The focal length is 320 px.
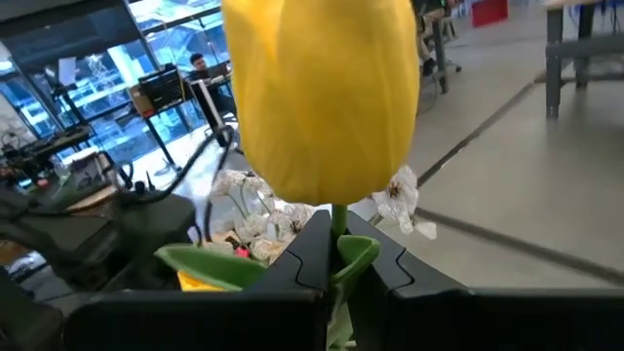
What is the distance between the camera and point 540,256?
4.785 feet

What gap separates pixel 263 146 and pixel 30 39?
17.995 ft

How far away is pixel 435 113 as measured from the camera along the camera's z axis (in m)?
3.19

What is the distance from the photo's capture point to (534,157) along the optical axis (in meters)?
2.09

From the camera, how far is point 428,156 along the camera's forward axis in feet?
8.34

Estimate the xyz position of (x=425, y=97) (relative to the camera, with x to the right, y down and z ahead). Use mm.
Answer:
(1323, -859, 3616)

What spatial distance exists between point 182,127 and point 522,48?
4.61 m

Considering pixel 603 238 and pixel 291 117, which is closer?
pixel 291 117

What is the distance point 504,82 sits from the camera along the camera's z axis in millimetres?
3250

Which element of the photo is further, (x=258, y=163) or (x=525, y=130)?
(x=525, y=130)

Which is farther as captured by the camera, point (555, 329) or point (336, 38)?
point (336, 38)

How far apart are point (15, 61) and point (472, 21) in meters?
6.56

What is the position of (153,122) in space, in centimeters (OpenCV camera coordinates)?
(-210.7, -66.7, 423.5)

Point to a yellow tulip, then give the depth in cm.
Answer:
(322,93), 6.9 cm

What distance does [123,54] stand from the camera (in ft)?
14.24

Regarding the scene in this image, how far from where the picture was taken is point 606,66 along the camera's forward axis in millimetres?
2259

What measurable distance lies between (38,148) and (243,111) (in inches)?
118.66

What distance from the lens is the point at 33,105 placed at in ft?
13.00
